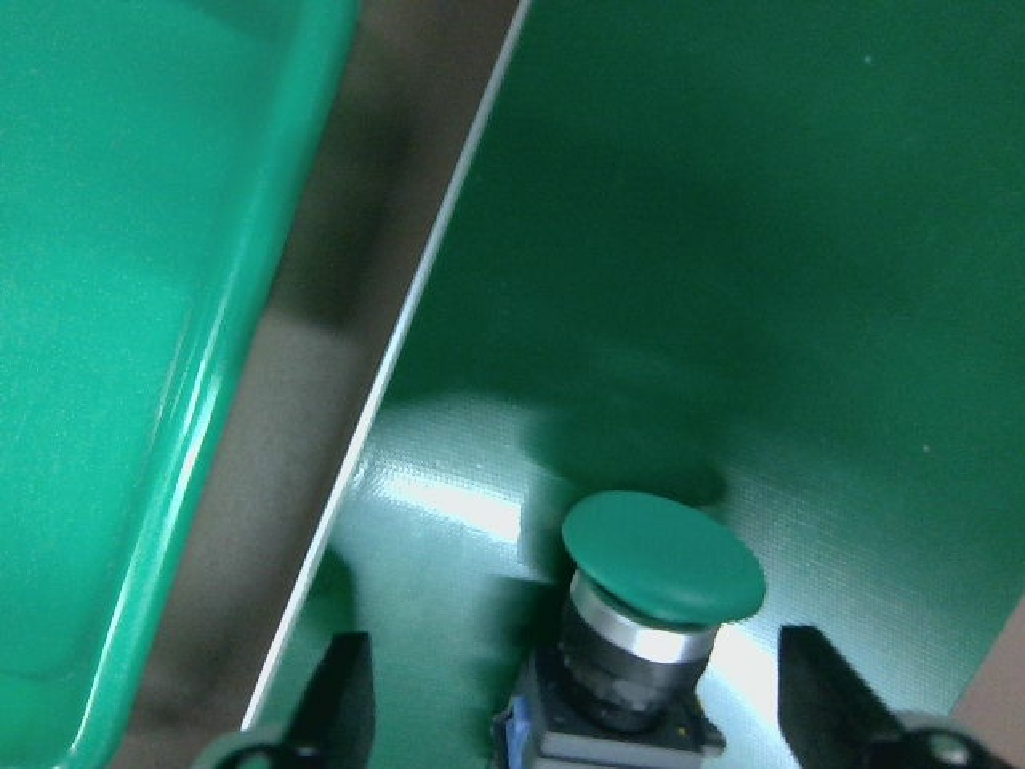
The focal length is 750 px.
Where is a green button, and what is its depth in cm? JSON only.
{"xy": [678, 567], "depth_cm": 13.2}
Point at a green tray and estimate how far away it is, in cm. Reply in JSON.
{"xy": [162, 124], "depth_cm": 18.7}
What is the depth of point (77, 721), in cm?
20.8
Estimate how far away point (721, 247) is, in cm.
13.9
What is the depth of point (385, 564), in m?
0.150
